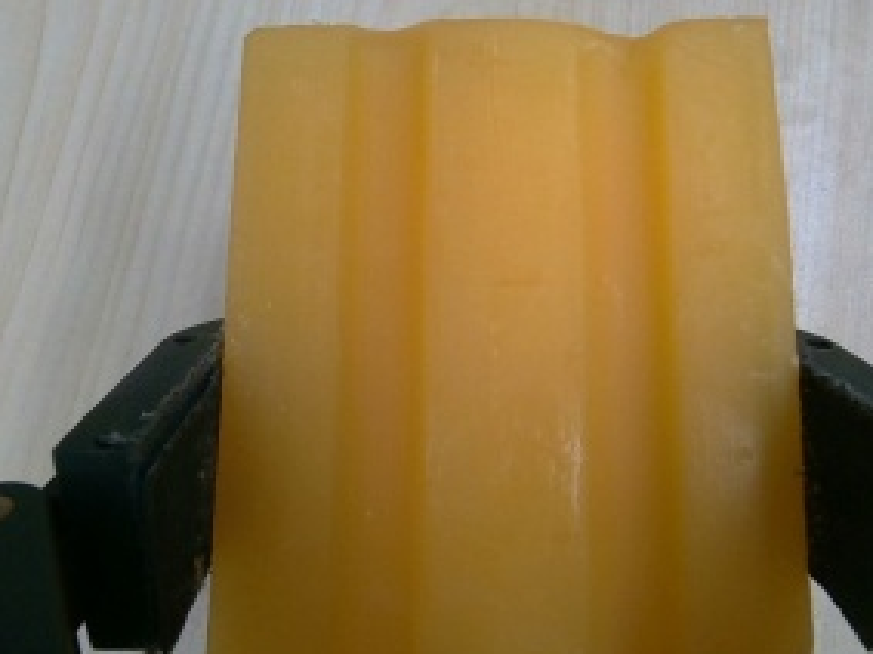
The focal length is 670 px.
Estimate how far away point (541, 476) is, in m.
0.07
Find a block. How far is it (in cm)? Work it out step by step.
Pixel: (504, 365)
Endpoints: (226, 353), (794, 353)
Span in pixels = 794 - 226 = 568 px
Actual span: about 6.6 cm
Distance = focal length * actual span / span in pixels = 670 * 6.6 / 568 = 7.8 cm
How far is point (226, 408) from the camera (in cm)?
7.8
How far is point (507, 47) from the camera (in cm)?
9.6
